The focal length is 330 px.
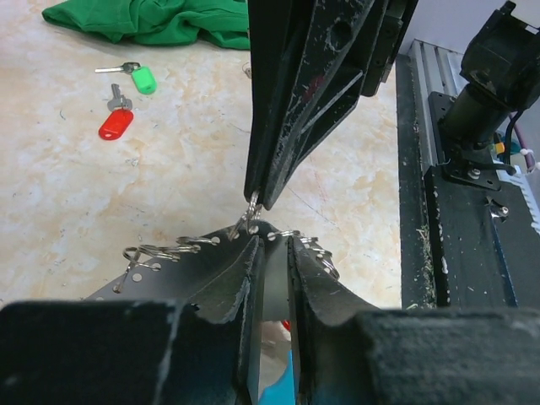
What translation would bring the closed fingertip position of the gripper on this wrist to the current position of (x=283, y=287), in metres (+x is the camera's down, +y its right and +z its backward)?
(0.023, 0.004, -0.016)

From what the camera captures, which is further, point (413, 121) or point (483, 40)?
point (413, 121)

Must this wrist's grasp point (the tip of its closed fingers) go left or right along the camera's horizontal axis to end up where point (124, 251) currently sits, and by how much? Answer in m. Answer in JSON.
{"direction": "left", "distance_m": 0.116}

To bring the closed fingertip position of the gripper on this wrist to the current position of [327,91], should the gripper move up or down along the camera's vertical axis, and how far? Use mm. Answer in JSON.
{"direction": "up", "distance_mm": 68}

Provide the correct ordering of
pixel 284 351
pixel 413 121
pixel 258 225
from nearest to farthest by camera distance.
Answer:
1. pixel 258 225
2. pixel 284 351
3. pixel 413 121

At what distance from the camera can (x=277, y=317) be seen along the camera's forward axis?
16.7cm

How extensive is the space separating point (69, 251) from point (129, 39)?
0.333m

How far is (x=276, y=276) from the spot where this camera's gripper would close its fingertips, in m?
0.022

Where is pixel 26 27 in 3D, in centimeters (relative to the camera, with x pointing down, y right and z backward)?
(-22.6, -31.9, -42.0)

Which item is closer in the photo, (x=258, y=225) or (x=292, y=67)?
(x=292, y=67)

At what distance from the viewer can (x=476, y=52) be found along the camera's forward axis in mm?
362

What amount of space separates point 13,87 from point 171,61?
0.179 metres

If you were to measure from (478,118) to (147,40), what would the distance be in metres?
0.433

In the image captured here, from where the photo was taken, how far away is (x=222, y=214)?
293 mm

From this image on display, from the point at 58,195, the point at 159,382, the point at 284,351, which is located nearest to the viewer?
the point at 159,382

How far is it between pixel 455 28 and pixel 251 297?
735 millimetres

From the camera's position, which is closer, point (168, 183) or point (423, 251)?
point (168, 183)

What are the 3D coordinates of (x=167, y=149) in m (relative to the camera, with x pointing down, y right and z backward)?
(-0.053, -0.107, -0.330)

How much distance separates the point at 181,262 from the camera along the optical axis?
0.143 meters

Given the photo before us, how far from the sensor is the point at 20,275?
0.226 meters

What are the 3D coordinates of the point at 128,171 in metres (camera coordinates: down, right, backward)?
(-0.029, -0.134, -0.303)

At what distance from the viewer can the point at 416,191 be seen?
390 mm

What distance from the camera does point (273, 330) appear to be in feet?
0.768

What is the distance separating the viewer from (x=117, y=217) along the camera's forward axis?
0.271 m

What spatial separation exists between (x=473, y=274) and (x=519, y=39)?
23.9 cm

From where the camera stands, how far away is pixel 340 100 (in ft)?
0.549

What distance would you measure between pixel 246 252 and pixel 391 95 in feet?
1.488
